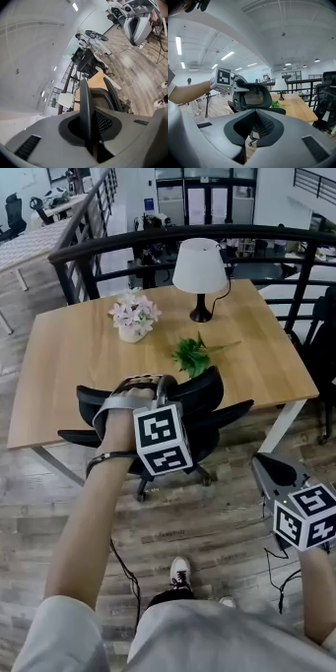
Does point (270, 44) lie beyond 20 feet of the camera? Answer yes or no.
no
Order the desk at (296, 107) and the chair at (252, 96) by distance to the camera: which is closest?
chair
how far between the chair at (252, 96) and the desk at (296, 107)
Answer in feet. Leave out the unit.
1.9
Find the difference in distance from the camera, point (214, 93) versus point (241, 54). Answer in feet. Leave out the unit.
2.8
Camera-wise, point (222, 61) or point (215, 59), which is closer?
point (215, 59)
